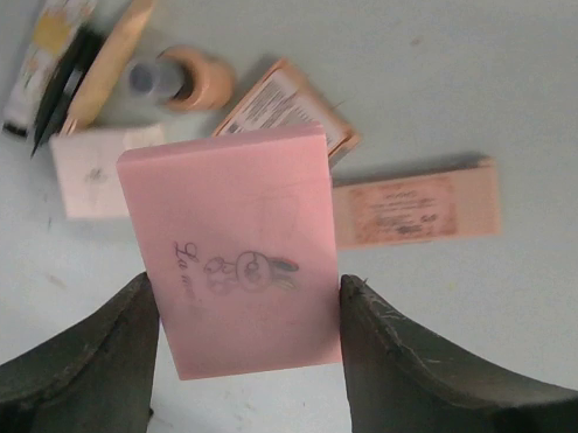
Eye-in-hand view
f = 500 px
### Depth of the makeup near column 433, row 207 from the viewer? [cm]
30.1 cm

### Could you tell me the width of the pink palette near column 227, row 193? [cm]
4.9 cm

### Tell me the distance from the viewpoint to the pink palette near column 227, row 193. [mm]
121 mm

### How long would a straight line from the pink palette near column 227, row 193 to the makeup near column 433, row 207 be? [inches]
8.4 in

